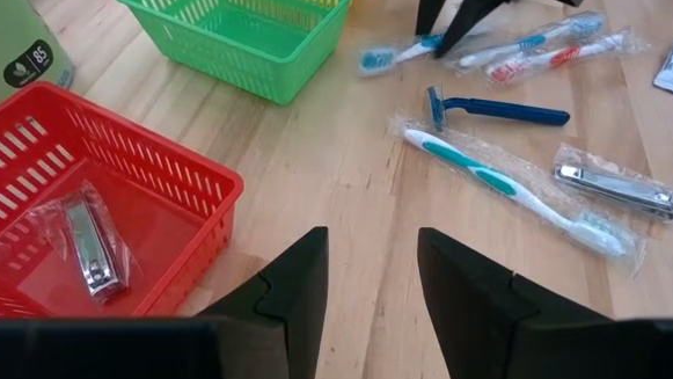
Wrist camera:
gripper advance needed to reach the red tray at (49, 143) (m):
0.132
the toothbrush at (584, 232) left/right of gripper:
right
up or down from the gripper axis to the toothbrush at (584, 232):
down
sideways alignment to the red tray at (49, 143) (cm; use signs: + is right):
-19.5
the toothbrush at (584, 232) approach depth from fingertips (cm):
11.7
